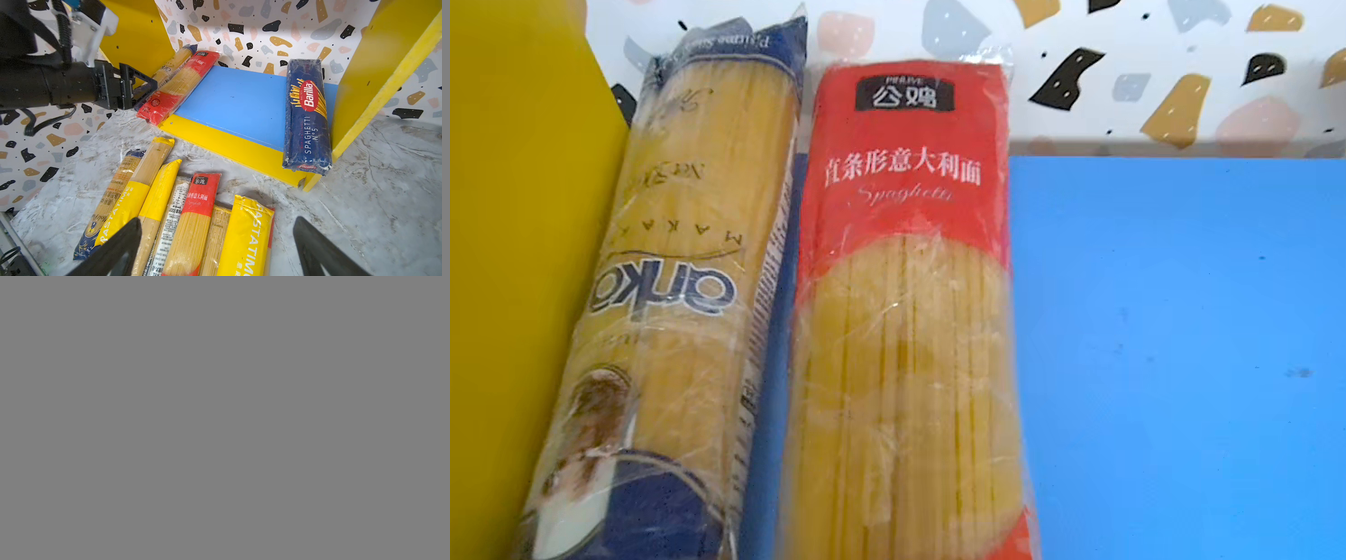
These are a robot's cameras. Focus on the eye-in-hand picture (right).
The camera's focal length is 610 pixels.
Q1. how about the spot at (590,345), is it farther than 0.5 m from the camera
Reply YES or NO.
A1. NO

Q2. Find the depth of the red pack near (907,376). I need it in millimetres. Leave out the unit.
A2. 184

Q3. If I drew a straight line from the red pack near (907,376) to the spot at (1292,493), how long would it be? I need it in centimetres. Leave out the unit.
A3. 13.9

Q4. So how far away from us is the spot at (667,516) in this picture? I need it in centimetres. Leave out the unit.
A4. 16.3

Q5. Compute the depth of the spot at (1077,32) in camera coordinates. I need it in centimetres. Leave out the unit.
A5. 36.9

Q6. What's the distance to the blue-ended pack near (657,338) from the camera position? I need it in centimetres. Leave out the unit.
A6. 19.5

